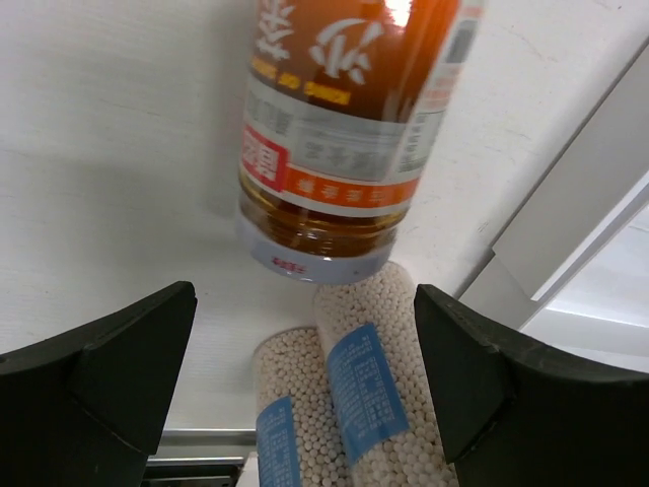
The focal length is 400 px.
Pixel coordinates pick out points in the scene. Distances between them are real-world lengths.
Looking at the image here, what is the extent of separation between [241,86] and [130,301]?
0.122m

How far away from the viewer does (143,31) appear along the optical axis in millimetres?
131

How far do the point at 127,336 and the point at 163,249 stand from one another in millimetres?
91

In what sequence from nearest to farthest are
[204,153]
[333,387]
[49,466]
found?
[49,466] → [204,153] → [333,387]

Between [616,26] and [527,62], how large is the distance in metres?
0.036

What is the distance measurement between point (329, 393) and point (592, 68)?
18.9 centimetres

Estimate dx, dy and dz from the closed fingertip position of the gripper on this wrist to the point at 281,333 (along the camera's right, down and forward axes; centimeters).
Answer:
(-1.6, 3.4, 8.6)

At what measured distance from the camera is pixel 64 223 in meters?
0.169

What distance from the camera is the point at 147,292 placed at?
19.9 cm

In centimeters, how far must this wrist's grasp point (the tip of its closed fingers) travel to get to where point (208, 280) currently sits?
7.2

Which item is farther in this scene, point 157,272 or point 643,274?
point 643,274

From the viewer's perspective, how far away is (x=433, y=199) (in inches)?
7.66

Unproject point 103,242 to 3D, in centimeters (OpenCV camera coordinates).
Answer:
(-9.6, -0.2, 17.8)

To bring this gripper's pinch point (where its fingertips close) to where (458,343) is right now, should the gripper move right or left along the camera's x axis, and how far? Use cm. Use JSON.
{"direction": "right", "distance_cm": 4.2}

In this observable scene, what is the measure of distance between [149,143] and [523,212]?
180mm

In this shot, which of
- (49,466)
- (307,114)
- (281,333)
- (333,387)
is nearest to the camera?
(49,466)

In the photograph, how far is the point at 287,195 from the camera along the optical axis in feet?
0.400

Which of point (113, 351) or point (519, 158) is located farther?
point (519, 158)

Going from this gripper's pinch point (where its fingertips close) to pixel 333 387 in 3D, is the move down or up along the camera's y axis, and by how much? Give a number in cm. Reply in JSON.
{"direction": "down", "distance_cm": 4.7}

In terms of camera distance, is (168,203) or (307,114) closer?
(307,114)

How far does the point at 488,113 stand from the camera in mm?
172

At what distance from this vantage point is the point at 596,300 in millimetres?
261

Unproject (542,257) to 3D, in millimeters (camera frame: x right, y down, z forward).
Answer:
(106, 5, 187)

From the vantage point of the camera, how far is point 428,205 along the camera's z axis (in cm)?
19.6

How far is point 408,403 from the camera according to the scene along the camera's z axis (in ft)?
0.485

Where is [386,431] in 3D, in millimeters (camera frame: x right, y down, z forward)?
(25, 67, 144)

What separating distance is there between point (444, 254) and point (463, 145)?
0.209 ft
